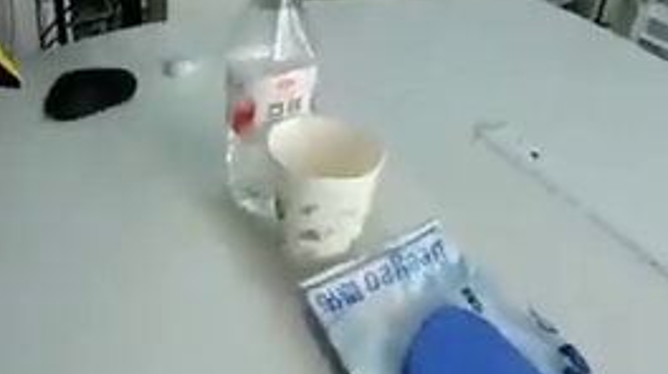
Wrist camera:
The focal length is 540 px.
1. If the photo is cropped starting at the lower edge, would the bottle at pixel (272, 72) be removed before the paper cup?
no
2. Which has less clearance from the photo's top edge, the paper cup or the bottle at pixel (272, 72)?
the bottle
